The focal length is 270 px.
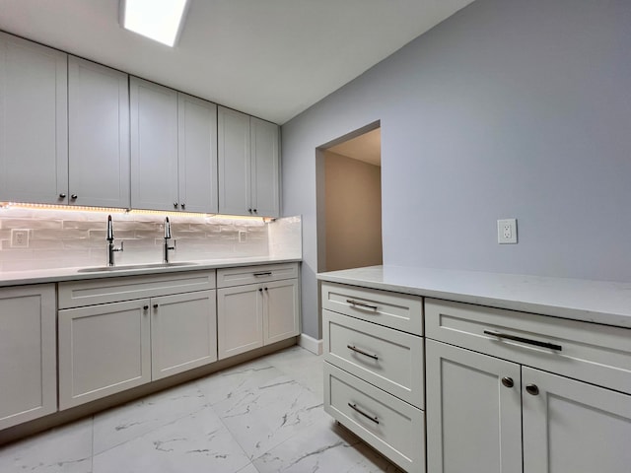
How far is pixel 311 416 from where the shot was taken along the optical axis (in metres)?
1.62

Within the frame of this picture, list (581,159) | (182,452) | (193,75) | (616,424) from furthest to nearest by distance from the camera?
(193,75)
(182,452)
(581,159)
(616,424)

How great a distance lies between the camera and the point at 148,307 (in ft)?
5.96

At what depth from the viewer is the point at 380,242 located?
421cm

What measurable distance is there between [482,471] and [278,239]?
244 cm

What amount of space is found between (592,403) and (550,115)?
116 cm

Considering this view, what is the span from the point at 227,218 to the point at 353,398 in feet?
6.95

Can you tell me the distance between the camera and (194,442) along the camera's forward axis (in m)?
1.41

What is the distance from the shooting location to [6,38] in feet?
5.30

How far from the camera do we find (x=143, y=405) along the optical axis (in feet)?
5.72

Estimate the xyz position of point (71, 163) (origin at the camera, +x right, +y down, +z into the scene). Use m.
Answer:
(-1.65, -0.50, 1.81)

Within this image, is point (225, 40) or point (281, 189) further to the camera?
point (281, 189)

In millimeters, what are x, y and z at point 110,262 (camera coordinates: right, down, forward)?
(-1596, 204, 2092)

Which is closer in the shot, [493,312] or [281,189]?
[493,312]

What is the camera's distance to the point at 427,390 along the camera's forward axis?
3.44ft

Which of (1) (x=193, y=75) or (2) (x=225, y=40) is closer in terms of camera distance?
(2) (x=225, y=40)

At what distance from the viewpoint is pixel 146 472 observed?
1.23m

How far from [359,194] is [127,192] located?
2767mm

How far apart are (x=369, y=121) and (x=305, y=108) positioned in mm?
865

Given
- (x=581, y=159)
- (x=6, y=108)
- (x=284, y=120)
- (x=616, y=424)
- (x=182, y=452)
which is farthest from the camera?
(x=284, y=120)

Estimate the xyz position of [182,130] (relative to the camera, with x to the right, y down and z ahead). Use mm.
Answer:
(-1136, -908, 2297)

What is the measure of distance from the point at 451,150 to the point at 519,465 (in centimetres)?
143

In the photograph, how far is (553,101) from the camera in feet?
3.96
